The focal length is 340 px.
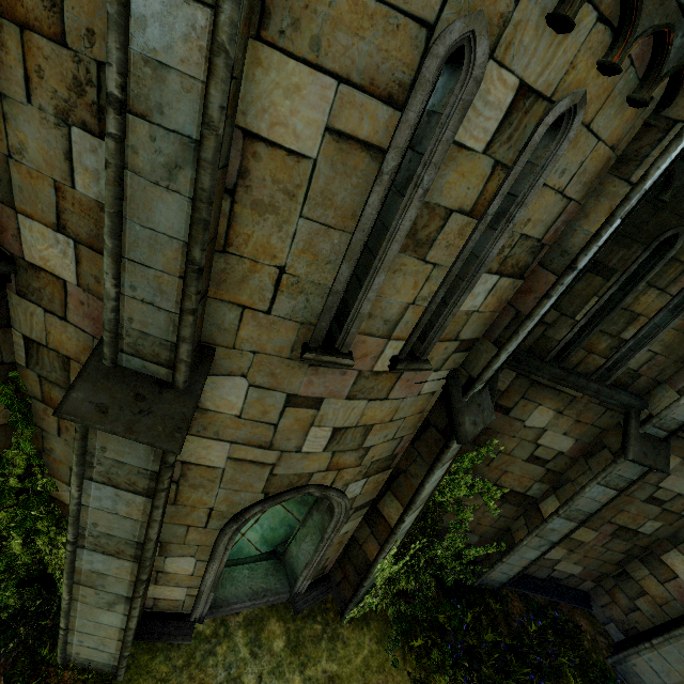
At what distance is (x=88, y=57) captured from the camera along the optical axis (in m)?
2.10

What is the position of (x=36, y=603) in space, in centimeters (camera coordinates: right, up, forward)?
(-492, -421, 552)

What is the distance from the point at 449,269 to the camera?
3076 mm

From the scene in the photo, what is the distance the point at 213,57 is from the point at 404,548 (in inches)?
370

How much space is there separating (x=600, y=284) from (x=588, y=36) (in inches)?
158

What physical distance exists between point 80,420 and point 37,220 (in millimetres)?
1691

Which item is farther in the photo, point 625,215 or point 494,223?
point 625,215

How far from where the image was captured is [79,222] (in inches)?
107

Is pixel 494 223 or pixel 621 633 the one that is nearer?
pixel 494 223

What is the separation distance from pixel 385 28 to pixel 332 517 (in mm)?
5812

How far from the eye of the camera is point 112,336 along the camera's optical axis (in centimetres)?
277

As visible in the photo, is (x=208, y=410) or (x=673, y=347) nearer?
(x=208, y=410)

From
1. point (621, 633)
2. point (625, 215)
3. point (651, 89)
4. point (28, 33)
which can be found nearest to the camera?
point (28, 33)

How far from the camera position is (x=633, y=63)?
246 cm

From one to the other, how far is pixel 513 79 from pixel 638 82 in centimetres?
128

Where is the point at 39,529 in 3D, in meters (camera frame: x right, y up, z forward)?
(-4.18, -2.59, 4.71)

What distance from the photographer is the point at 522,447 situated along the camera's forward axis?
7.01 meters

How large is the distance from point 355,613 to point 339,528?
258cm

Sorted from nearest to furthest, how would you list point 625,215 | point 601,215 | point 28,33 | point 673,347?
point 28,33, point 601,215, point 625,215, point 673,347

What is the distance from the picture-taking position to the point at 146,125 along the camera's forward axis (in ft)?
6.40

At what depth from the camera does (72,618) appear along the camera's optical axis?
4578 millimetres

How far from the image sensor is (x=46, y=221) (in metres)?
2.81

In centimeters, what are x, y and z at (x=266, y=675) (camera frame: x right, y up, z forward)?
(-133, -589, 603)
